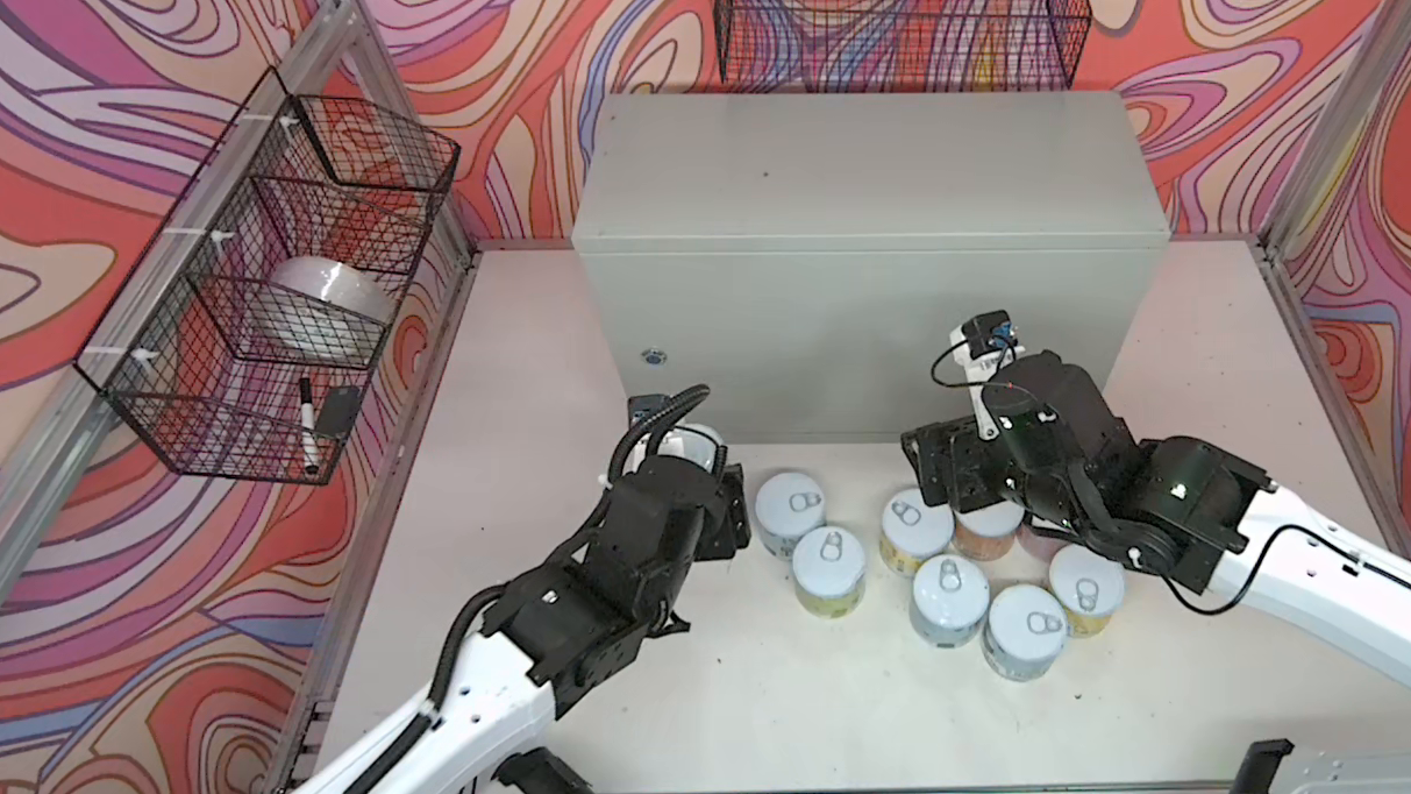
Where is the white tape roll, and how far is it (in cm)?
(323, 304), 71.3 cm
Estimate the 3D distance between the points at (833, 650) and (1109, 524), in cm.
44.4
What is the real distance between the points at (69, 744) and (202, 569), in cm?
16.6
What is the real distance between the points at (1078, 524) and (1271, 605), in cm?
12.0
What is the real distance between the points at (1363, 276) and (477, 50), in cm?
114.3
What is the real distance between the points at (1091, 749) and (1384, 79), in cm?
85.9
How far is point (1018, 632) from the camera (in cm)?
82.4
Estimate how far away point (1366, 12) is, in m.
1.016
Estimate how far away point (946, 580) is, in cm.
85.2
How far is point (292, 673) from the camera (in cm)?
88.1
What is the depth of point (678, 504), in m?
0.578
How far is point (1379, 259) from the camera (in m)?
1.064
